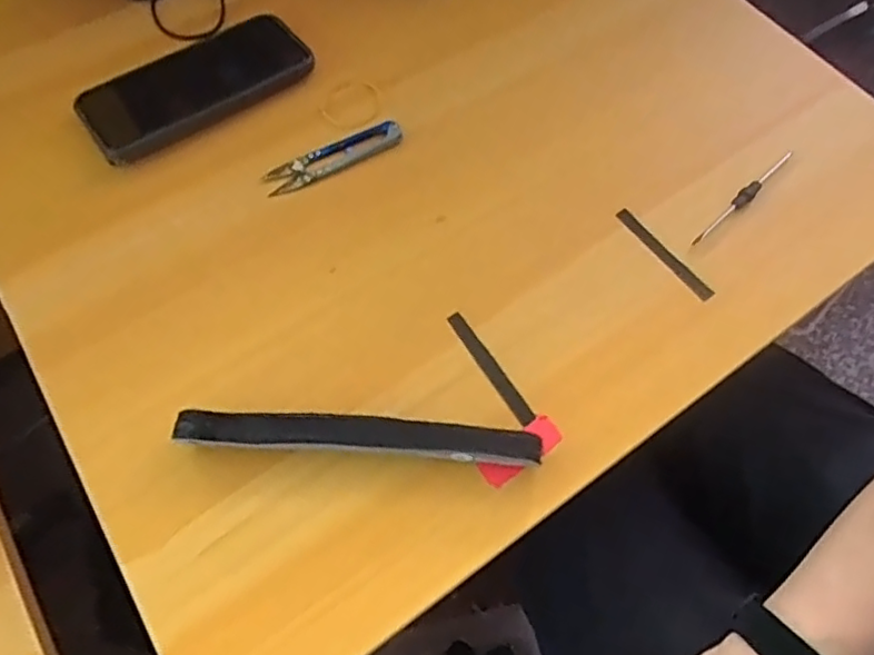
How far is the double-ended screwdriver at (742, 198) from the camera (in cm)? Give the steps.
Edges: (694, 246), (789, 151)
Actual span across the view ~ 9.3 cm
Apparent span = sqrt((789 - 694)**2 + (246 - 151)**2) = 134 px
Focal length ~ 670 px
Depth = focal length * actual span / apparent span = 670 * 9.3 / 134 = 46.5 cm
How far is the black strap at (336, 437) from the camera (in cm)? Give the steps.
Edges: (175, 423), (543, 449)
Actual span across the view ~ 20.8 cm
Apparent span = sqrt((543 - 175)**2 + (449 - 423)**2) = 369 px
Depth = focal length * actual span / apparent span = 670 * 20.8 / 369 = 37.8 cm
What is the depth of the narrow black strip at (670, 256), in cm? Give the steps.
Edges: (618, 211), (710, 298)
Actual span across the view ~ 8.5 cm
Apparent span = sqrt((710 - 618)**2 + (298 - 211)**2) = 127 px
Depth = focal length * actual span / apparent span = 670 * 8.5 / 127 = 44.8 cm
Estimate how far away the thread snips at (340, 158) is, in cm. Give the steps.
Edges: (265, 182), (399, 125)
Actual span across the view ~ 10.3 cm
Apparent span = sqrt((399 - 265)**2 + (182 - 125)**2) = 146 px
Depth = focal length * actual span / apparent span = 670 * 10.3 / 146 = 47.3 cm
